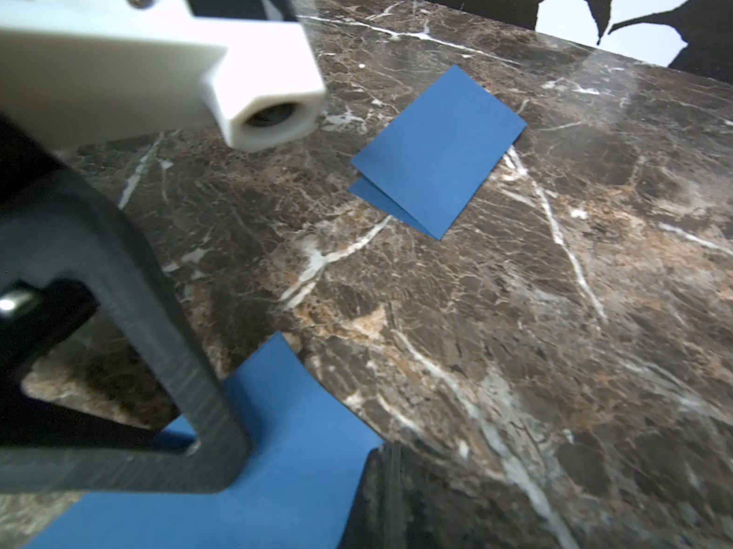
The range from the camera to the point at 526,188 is 18 cm.
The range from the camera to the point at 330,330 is 13 cm.
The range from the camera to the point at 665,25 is 27 cm.
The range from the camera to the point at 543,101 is 23 cm.
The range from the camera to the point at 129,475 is 8 cm.
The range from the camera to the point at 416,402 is 11 cm.
